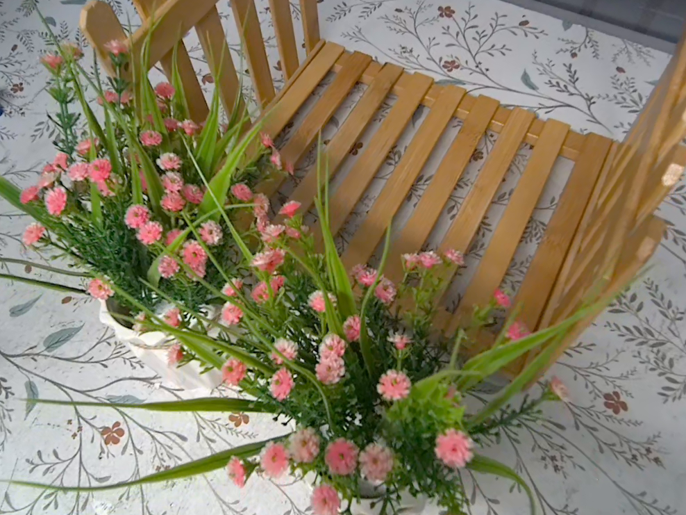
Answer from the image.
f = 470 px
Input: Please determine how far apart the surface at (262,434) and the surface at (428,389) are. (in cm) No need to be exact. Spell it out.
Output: Nineteen centimetres.
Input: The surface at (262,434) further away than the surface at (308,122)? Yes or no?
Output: No.
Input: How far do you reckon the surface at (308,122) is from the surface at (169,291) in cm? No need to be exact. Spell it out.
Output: Twenty-four centimetres.
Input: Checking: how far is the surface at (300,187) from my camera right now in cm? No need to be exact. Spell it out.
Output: Thirty-nine centimetres.
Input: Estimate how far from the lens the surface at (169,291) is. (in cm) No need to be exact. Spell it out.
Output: Twenty-three centimetres.
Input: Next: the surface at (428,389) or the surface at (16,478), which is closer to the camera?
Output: The surface at (428,389).
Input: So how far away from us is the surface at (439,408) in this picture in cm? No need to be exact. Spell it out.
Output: Fifteen centimetres.
